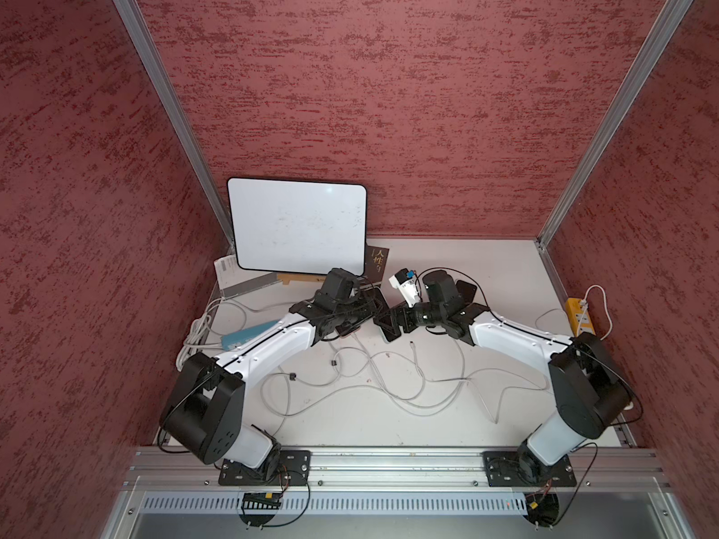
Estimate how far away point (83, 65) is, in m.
0.626
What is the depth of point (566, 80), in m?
0.841
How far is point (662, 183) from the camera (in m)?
0.767
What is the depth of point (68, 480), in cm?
59.9
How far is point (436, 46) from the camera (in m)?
0.776
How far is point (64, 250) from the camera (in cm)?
58.7
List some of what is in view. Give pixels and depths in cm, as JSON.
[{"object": "white board black frame", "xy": [279, 225], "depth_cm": 100.7}, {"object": "wooden board stand", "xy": [286, 278], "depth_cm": 108.8}, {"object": "dark book chinese title", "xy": [376, 256], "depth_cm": 116.0}, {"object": "grey flat box", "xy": [234, 282], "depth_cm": 108.6}, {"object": "aluminium base rail", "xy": [433, 471], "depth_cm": 76.5}]
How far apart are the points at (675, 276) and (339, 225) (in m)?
0.839
